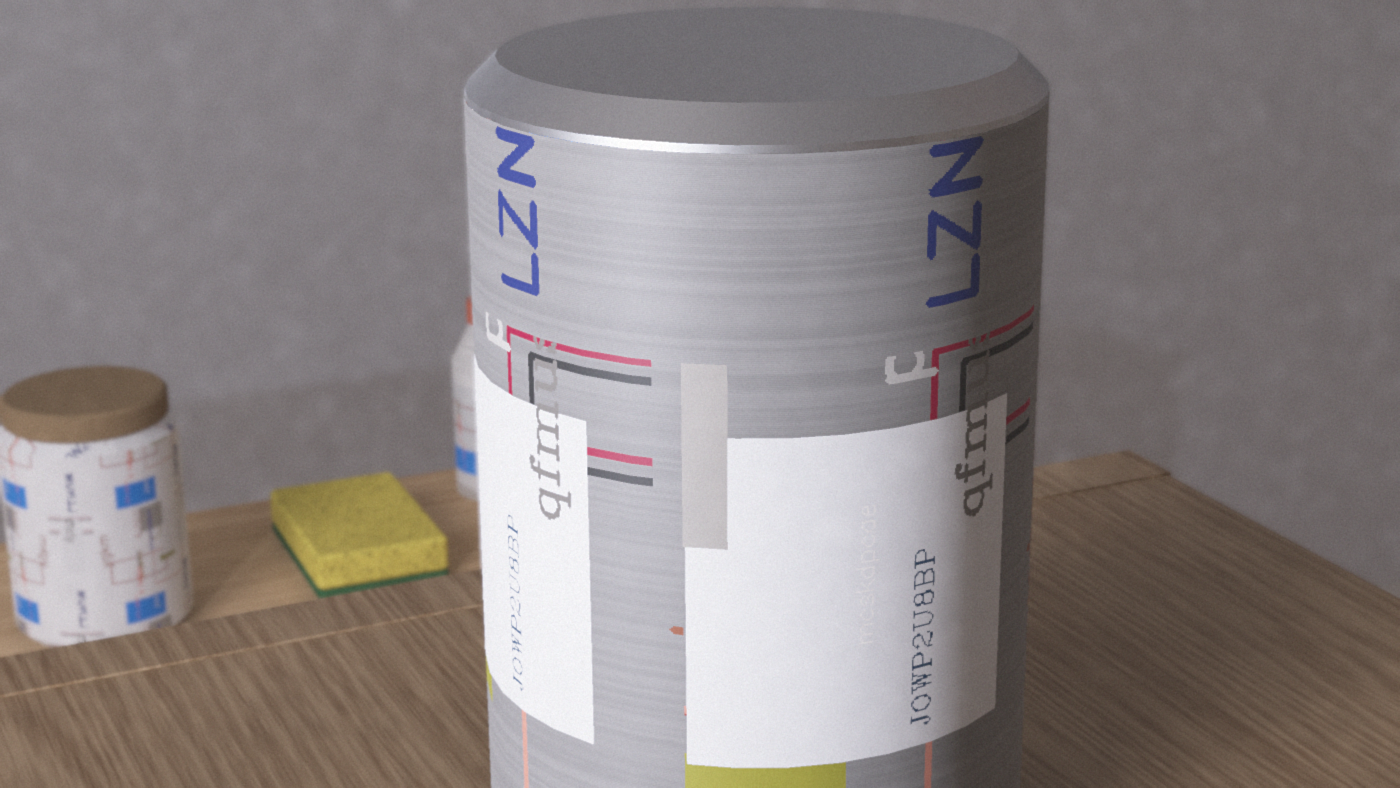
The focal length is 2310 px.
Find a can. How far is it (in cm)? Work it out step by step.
Location: (756, 397)
Endpoints: (476, 397), (1036, 397)
Span in pixels = 1036 − 476 = 560 px
Actual span ≈ 7.1 cm
Distance = focal length × actual span ÷ span in pixels = 2310 × 7.1 ÷ 560 = 29.3 cm
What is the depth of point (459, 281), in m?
2.635
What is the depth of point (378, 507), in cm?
128.5
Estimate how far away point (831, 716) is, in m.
0.283
